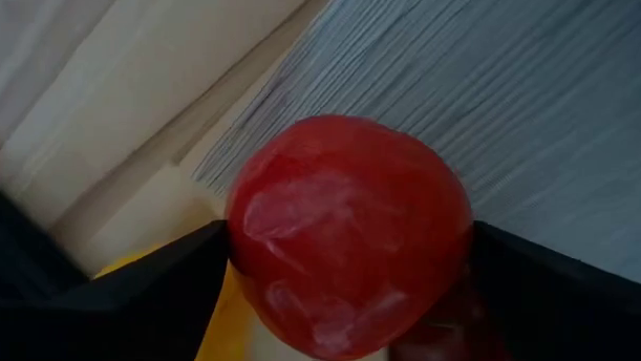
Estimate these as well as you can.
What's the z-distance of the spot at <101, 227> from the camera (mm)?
198 mm
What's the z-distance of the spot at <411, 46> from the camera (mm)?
138 mm
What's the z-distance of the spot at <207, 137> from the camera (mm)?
168 mm
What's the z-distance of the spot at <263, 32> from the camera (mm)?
147 mm
